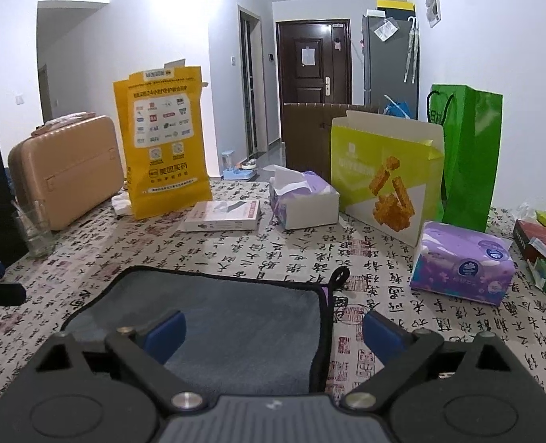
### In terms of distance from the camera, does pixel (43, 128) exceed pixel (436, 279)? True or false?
true

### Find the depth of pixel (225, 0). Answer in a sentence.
Along the camera's viewing axis, pixel (225, 0) is 2.59 m out.

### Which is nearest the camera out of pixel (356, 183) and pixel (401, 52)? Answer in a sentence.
Of pixel (356, 183) and pixel (401, 52), the lower depth value goes to pixel (356, 183).

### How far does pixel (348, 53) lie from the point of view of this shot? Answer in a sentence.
From the viewpoint of this photo, pixel (348, 53) is 3.97 m away.

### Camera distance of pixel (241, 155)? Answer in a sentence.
By my estimate, pixel (241, 155) is 3.54 m from the camera.

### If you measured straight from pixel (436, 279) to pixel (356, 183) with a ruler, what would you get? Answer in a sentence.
Measured point to point, pixel (436, 279) and pixel (356, 183) are 0.24 m apart.

